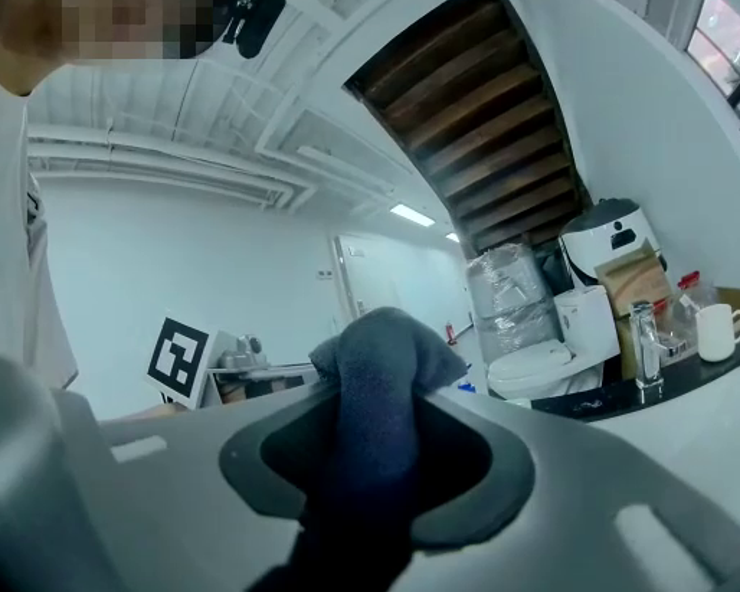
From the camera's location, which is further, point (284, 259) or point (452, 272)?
point (452, 272)

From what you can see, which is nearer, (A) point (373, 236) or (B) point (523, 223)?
(B) point (523, 223)

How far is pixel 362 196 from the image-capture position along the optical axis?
2656 millimetres

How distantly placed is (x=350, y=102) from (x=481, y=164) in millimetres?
1201

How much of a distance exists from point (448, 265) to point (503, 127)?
3.908 meters

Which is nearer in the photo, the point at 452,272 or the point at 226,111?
the point at 226,111

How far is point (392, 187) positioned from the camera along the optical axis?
257.4cm

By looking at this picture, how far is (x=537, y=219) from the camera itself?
1.823m

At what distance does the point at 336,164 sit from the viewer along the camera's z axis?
6.012ft

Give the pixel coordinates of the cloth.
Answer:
(367,388)

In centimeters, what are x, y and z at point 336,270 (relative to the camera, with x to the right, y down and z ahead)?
(-39.5, -29.8, 250.1)

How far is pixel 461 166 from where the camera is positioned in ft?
5.319

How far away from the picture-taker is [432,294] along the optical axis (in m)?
3.952

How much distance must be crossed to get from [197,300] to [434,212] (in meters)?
3.790

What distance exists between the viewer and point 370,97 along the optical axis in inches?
47.92

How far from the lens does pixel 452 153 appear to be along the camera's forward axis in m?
1.487

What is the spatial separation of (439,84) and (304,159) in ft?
4.200

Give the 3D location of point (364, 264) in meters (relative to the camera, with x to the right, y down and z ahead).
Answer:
(-0.070, -0.419, 2.851)
